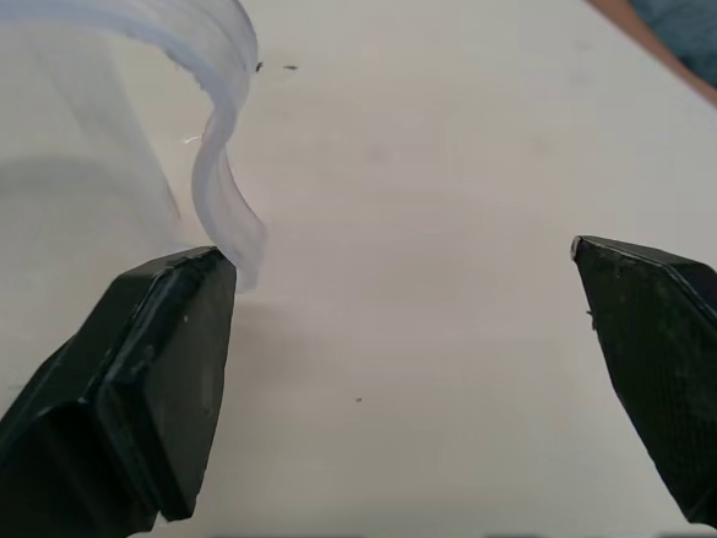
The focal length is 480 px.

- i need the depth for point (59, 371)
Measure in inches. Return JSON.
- {"answer_in": 2}
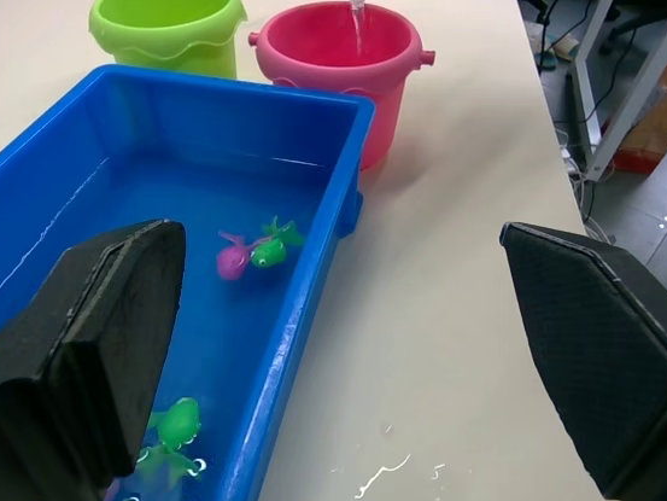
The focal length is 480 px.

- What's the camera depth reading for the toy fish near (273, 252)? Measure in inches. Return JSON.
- {"answer_in": 11}
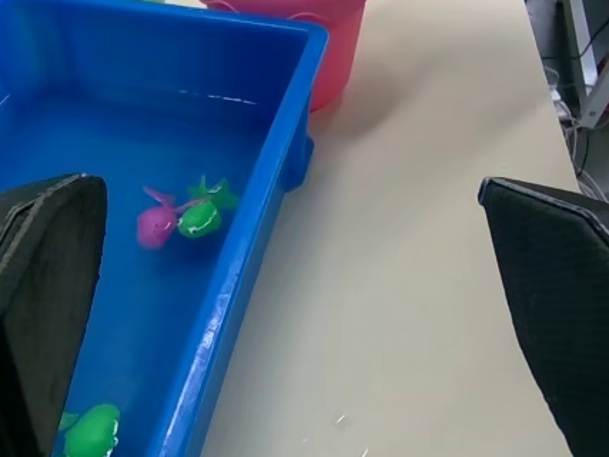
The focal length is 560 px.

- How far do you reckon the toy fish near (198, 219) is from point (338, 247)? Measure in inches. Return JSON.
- {"answer_in": 3}
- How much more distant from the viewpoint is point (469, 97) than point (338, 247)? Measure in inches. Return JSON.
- {"answer_in": 4}
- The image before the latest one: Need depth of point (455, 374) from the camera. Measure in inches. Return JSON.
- {"answer_in": 11}
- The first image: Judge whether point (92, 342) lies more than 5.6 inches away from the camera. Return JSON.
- {"answer": false}
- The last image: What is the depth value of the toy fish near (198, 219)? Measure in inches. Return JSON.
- {"answer_in": 10}
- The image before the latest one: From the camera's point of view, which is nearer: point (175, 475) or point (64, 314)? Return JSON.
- {"answer": "point (64, 314)"}
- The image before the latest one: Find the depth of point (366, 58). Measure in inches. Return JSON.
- {"answer_in": 15}
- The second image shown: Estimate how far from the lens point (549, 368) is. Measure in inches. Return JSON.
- {"answer_in": 3}
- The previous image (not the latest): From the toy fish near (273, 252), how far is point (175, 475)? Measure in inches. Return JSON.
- {"answer_in": 5}
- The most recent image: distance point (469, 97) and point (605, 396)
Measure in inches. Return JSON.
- {"answer_in": 14}
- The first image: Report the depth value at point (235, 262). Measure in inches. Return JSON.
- {"answer_in": 5}
